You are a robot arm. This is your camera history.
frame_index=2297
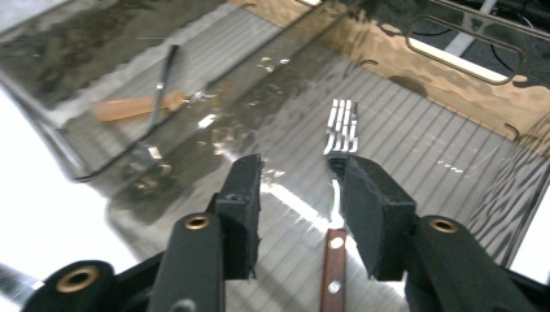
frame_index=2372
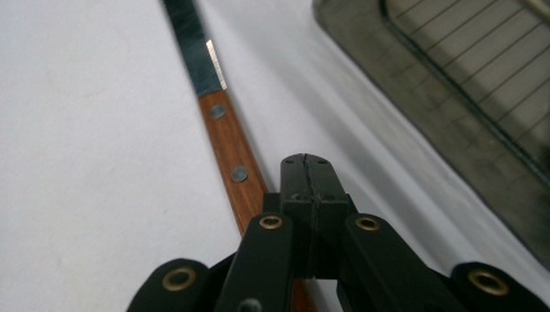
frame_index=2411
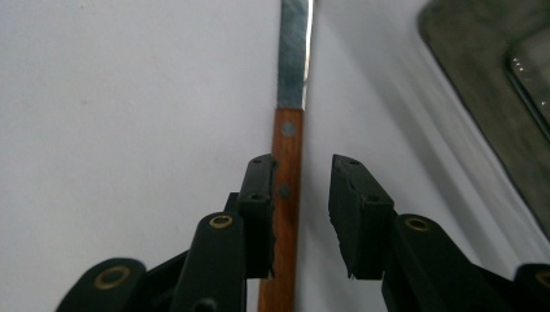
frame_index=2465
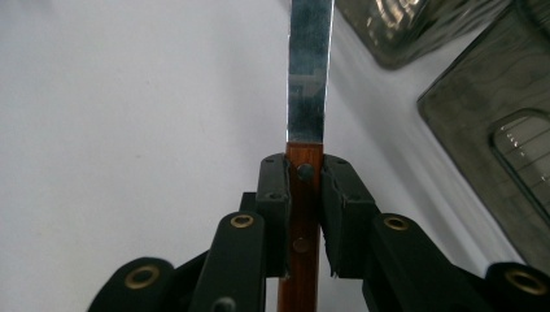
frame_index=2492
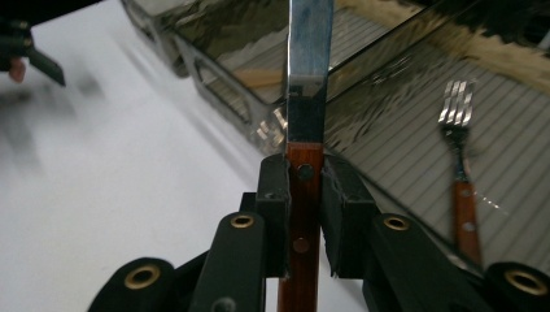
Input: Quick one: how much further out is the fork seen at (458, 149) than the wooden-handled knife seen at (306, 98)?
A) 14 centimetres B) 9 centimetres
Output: A
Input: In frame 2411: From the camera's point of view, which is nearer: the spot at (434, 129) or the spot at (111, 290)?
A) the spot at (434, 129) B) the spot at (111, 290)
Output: B
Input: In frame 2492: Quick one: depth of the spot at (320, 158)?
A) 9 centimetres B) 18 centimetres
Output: A
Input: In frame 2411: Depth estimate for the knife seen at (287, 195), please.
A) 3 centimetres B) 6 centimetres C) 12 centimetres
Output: C
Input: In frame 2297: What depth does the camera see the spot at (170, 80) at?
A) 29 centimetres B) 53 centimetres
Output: A
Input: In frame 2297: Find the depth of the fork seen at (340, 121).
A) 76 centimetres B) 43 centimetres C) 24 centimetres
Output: C
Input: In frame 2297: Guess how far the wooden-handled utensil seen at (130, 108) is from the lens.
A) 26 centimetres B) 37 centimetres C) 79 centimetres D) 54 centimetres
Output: A
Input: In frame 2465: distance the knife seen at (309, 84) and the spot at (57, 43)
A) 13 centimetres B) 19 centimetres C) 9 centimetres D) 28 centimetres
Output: B
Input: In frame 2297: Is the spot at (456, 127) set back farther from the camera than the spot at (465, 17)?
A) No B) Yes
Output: B
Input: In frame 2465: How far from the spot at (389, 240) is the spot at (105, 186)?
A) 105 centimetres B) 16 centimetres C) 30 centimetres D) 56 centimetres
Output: B
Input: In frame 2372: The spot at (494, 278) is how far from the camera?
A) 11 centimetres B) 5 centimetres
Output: B
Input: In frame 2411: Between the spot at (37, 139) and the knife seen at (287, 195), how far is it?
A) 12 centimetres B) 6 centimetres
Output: A
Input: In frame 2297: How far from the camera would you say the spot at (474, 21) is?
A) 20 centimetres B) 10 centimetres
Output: A
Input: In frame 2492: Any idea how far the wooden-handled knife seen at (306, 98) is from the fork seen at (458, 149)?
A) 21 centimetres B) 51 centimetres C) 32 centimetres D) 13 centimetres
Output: A
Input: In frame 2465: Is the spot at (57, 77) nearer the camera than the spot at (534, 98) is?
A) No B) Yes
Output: A
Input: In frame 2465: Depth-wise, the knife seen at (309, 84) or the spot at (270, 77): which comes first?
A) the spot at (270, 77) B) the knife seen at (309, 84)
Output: B
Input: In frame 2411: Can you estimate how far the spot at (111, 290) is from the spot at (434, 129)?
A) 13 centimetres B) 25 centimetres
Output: A
